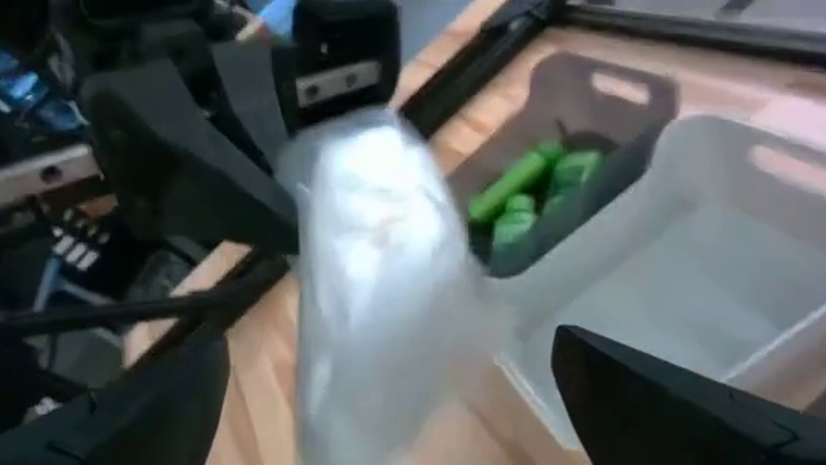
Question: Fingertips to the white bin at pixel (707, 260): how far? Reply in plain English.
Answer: Something like 31.4 centimetres.

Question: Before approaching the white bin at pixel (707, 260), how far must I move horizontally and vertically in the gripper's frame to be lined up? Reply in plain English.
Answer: You'd move 22.2 centimetres right and 5.3 centimetres down.

